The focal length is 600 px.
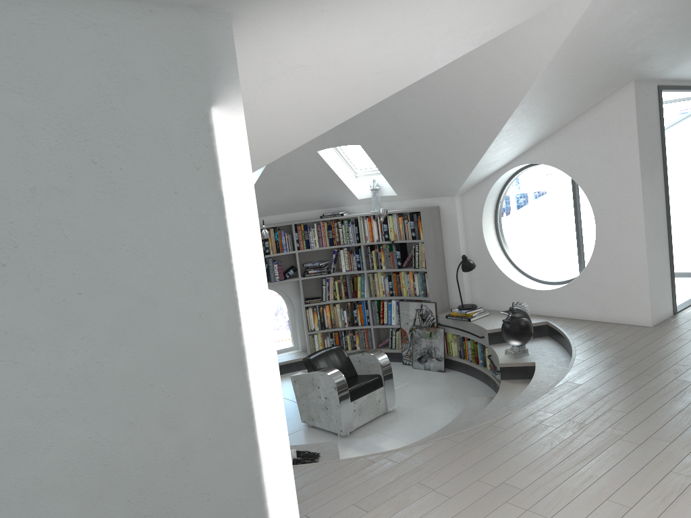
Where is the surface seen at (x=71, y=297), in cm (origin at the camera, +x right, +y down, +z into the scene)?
(-100, 21, 219)

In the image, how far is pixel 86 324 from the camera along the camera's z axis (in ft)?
7.28

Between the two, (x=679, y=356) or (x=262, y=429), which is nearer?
(x=262, y=429)

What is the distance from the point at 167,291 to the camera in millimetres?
2415

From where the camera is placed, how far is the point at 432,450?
395cm

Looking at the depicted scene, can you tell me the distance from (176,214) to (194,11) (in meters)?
0.85

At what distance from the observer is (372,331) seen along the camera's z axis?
8218 mm

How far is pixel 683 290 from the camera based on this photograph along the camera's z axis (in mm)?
7335

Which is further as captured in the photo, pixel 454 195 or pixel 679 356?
pixel 454 195

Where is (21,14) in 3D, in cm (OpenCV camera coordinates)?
(-113, -79, 208)

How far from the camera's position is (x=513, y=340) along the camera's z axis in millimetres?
6070

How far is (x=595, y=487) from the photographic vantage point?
3280 millimetres

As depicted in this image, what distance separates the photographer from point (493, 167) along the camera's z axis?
6920 mm

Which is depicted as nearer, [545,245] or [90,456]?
[90,456]

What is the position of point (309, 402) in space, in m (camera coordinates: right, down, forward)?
(-0.38, 1.68, 6.22)

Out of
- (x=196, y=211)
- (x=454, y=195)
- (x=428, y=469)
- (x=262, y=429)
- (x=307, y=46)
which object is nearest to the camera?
(x=196, y=211)

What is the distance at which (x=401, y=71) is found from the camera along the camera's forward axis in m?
3.75

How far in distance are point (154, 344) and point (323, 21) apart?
5.62 feet

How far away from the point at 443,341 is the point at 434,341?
130 mm

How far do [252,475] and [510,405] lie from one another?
2915mm

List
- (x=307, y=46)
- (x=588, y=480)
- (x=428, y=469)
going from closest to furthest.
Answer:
(x=307, y=46) < (x=588, y=480) < (x=428, y=469)

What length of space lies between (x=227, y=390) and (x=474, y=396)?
457cm

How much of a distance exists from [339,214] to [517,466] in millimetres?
4976
